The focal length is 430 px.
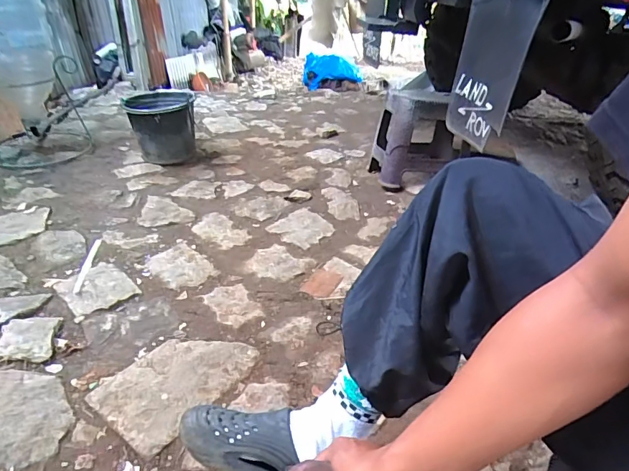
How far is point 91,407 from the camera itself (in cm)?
73.1

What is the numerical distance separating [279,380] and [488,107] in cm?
86.1

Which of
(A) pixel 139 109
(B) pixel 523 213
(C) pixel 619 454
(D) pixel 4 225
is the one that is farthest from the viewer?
(A) pixel 139 109

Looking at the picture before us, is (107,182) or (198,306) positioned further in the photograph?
(107,182)

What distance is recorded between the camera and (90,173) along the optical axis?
1441mm

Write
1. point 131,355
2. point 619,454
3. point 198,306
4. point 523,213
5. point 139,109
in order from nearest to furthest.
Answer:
point 619,454 < point 523,213 < point 131,355 < point 198,306 < point 139,109

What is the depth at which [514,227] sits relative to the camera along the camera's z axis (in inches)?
17.78

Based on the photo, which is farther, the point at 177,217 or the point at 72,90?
the point at 72,90

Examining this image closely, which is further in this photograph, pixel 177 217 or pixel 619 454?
pixel 177 217

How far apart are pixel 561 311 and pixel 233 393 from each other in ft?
2.002

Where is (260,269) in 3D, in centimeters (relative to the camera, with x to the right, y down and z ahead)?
(-14.0, 8.8, 110.7)

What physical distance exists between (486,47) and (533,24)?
0.619ft

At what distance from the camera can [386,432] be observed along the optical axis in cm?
74.1

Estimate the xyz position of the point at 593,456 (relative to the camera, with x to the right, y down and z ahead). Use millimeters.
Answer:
(259, 205, 398)

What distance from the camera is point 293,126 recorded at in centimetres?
209.9

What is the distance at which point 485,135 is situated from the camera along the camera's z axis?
45.76 inches

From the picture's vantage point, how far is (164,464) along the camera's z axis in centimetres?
66.8

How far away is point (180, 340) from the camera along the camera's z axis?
882 millimetres

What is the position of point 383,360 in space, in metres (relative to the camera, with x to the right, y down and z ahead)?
(0.087, 0.159, 0.545)

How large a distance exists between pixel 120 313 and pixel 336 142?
1.286 metres

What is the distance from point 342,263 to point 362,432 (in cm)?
58.5

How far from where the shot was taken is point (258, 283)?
3.504 ft

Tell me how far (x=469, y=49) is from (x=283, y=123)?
107.8 cm
